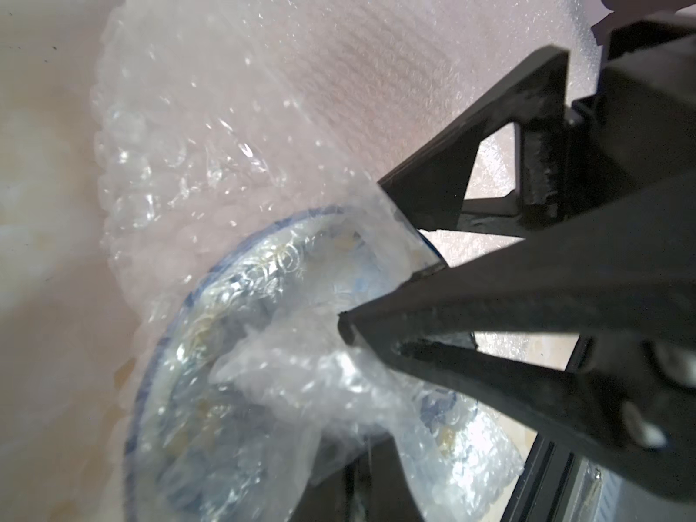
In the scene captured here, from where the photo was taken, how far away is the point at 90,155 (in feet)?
0.345

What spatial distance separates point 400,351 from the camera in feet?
0.260

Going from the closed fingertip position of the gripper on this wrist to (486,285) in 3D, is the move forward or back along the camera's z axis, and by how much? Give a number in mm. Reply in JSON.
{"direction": "back", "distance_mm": 41}

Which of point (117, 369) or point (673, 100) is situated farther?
point (117, 369)

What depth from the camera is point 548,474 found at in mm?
233

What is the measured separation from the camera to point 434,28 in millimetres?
223

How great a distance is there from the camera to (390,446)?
0.237 feet

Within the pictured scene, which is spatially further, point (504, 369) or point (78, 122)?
point (78, 122)

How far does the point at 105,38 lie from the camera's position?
11.0 cm

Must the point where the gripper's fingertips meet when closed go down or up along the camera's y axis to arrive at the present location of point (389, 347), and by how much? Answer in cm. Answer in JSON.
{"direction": "up", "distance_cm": 2.7}

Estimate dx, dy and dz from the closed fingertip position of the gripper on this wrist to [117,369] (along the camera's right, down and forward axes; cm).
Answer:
(-8.3, -1.2, 0.9)

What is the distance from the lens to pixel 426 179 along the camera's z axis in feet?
0.371

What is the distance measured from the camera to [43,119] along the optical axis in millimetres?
101

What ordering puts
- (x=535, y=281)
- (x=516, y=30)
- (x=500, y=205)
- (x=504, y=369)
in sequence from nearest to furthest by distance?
(x=535, y=281)
(x=504, y=369)
(x=500, y=205)
(x=516, y=30)

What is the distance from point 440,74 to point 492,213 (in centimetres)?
15.1

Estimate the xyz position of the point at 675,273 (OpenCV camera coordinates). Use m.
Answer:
(0.043, 0.002, 0.038)

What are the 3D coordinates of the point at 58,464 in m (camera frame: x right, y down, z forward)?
(-0.094, 0.062, 0.097)

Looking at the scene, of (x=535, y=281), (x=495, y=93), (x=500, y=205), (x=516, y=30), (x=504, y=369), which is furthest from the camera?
(x=516, y=30)

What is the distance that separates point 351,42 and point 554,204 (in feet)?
0.482

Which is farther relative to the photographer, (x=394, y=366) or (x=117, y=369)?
(x=117, y=369)

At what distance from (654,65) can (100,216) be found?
6.69 inches

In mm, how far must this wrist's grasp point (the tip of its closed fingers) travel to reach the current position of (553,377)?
59

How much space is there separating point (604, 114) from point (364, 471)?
0.112m

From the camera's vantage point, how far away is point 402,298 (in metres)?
0.070

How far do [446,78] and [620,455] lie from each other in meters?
0.236

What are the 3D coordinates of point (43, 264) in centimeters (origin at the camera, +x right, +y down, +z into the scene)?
(-10.2, 0.1, 9.8)

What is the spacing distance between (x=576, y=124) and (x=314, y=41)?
0.138m
